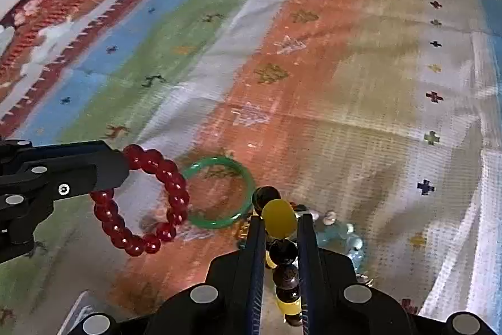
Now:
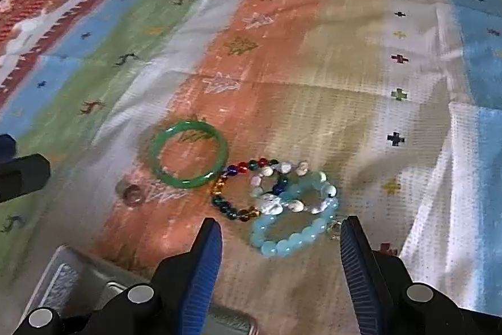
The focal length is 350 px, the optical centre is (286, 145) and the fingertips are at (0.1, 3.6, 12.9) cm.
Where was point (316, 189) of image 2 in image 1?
[342, 238]
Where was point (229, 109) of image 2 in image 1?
[257, 145]
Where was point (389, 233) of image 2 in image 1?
[411, 288]
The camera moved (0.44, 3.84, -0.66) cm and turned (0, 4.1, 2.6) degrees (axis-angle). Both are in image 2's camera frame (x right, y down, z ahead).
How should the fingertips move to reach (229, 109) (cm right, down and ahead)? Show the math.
Same point in image 1: (257, 145)
Lens distortion: small
With the camera's turn undone = (257, 145) rotated by (0, -4.1, -2.6) degrees = (232, 147)
Disparity in y = 147 − 109 = 38 px
Pixels from centre = 147 − 145 = 2 px
Depth = (focal length × move down − pixels from centre × move ahead) / disparity = (350 × 3.84 − 2 × (-0.66)) / 38 = (1344 − (-1.32)) / 38 = 1345.32 / 38 = 35.4 cm
Right of the camera ≈ -5.9 cm
Down from the camera ≈ -3.6 cm
Offset = (right, down, depth) − fingertips = (-5.9, -3.6, 35.4) − (0.1, 3.6, 12.9) = (-6.0, -7.2, 22.5) cm
Between the fingers? no
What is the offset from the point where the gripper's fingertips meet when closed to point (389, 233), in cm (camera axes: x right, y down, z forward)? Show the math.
Same point in image 1: (411, 288)
Lens distortion: too large to triangulate
Estimated depth ≈ 25.0 cm
Right of the camera ≈ 7.8 cm
Down from the camera ≈ 6.6 cm
Offset = (right, down, depth) − fingertips = (7.8, 6.6, 25.0) − (0.1, 3.6, 12.9) = (7.7, 3.0, 12.1) cm
Between the fingers? no
